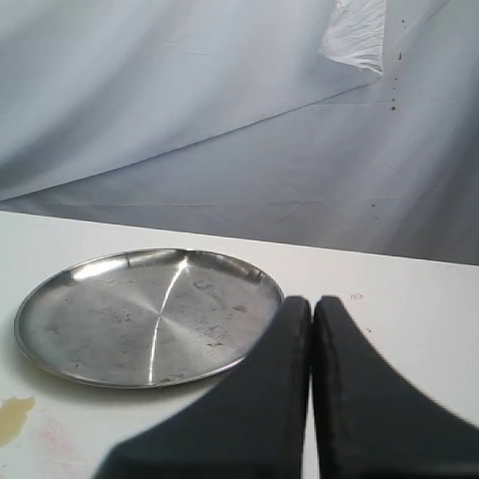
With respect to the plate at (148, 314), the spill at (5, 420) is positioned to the left in the frame.
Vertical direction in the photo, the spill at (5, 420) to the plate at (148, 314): up.
